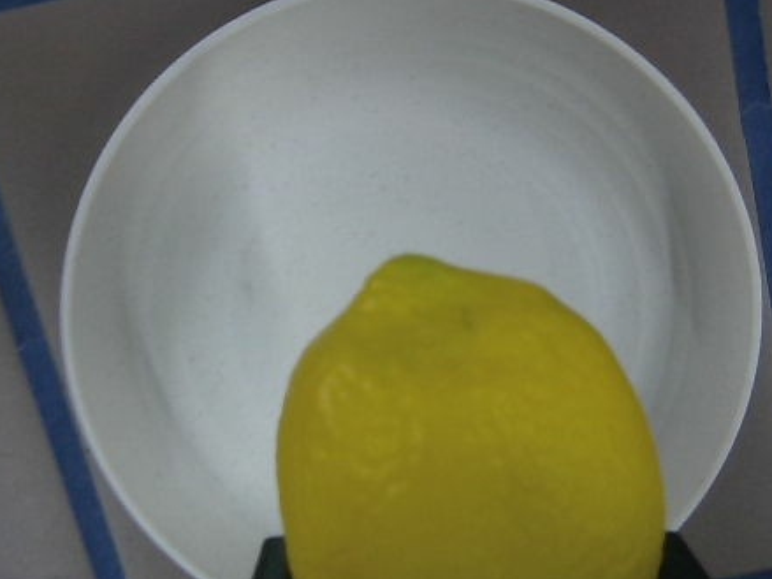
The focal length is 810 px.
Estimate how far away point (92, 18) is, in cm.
23.5
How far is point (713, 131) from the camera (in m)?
0.246
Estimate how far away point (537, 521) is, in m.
0.119
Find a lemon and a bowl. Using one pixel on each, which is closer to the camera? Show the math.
Lemon: at (470, 474), depth ≈ 11.8 cm
Bowl: at (368, 120), depth ≈ 23.9 cm
Depths: 11.8 < 23.9
Closer to the camera: lemon
